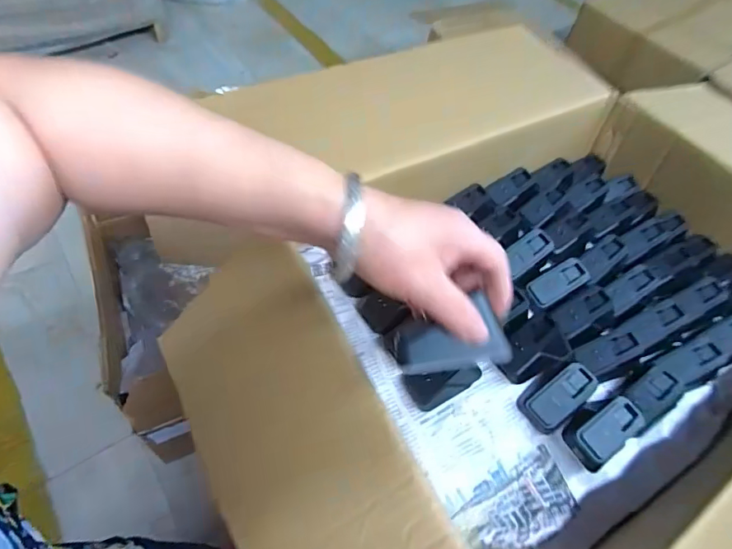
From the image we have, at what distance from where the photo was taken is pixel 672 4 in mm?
1531

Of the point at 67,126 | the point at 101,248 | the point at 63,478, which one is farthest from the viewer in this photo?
the point at 101,248

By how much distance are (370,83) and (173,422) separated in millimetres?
699

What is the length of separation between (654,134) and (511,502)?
1.614 ft

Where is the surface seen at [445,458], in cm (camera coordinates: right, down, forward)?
(7.2, 16.7, 42.2)

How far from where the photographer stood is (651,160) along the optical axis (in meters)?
0.617

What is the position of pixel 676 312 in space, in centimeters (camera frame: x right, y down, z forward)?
(31.7, 3.8, 47.5)

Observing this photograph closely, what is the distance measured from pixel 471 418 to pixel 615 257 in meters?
0.252

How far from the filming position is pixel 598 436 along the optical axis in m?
0.397

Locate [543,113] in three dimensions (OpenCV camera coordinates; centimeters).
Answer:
(21.4, -19.4, 56.0)

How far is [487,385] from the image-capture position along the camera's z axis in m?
0.443

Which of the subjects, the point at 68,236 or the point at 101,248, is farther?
the point at 68,236

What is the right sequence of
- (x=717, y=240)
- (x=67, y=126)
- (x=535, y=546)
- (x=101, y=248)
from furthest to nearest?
1. (x=101, y=248)
2. (x=717, y=240)
3. (x=535, y=546)
4. (x=67, y=126)

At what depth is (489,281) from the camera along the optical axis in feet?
0.946

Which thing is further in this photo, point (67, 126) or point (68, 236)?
point (68, 236)

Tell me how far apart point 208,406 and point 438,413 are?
0.213 m

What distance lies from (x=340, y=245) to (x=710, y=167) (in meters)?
0.544

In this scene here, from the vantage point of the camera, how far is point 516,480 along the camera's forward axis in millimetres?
413

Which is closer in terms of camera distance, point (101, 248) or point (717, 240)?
point (717, 240)

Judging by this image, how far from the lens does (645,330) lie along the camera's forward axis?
47.6cm

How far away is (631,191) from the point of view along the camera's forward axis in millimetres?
619

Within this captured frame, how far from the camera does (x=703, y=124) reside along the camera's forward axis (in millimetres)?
651

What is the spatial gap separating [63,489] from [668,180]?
3.989ft
